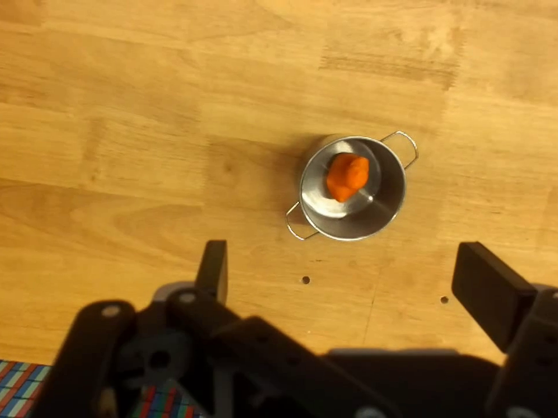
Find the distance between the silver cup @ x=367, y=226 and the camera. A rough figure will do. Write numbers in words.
forty-three centimetres

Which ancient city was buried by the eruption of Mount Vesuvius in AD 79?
The Roman city of Pompeii was buried by the eruption.

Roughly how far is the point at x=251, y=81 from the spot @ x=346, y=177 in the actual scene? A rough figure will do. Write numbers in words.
thirteen centimetres

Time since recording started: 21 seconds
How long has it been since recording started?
21 seconds

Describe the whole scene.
A shiny metal pot with wire handles stands on a light wooden surface, with a small orange object inside it. The black parts of a gripper reach in along the bottom of the view, and a bit of colourful striped material shows in the bottom left corner.

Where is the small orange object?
Inside the metal pot

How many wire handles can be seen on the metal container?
Two

